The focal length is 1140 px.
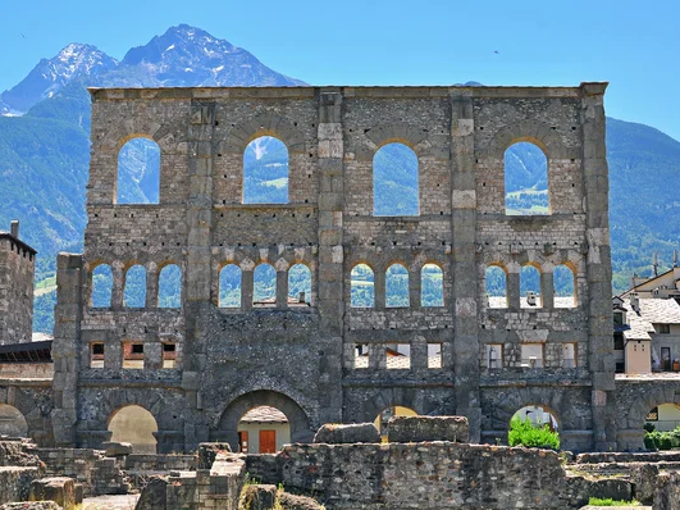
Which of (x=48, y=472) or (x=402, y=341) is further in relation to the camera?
(x=402, y=341)

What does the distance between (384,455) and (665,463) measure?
864 cm

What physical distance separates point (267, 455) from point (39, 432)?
16.9m

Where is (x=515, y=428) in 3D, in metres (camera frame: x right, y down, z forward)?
(7.19, 7.11, 46.93)

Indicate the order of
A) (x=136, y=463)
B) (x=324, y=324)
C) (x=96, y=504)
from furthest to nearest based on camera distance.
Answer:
(x=324, y=324)
(x=136, y=463)
(x=96, y=504)

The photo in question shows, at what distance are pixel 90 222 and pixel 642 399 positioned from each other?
21073 millimetres

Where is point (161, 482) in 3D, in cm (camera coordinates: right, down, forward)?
(-364, 465, 2342)

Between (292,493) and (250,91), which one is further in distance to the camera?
(250,91)

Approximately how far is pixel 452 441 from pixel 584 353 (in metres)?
14.9

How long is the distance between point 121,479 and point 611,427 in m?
18.4

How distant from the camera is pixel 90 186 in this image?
1669 inches

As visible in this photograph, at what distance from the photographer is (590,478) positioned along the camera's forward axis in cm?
2756

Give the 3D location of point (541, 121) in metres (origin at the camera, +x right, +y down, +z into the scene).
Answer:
(7.48, -4.98, 42.59)

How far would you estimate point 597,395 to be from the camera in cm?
4053

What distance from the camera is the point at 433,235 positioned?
41.7m

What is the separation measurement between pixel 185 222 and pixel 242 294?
3.40 m

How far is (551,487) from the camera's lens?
26778mm

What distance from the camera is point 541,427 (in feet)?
193

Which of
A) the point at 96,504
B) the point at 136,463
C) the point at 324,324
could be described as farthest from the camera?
the point at 324,324

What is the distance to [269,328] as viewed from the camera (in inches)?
1615

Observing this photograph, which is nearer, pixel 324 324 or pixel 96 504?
pixel 96 504

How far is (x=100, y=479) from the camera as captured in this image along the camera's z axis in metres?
30.2

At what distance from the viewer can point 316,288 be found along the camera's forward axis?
4144cm
